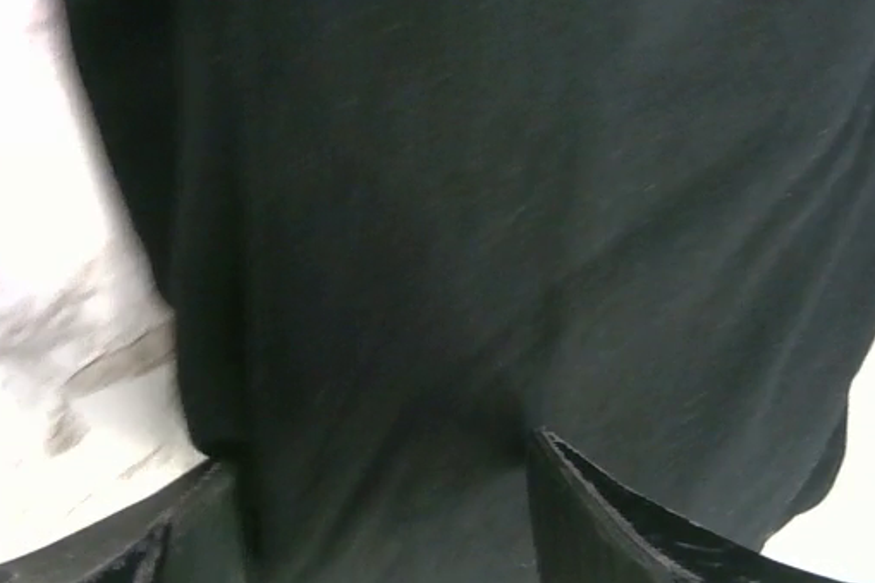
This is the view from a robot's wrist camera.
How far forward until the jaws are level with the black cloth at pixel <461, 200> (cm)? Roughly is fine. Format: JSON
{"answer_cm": 3}
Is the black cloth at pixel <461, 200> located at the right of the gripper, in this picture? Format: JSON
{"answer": true}
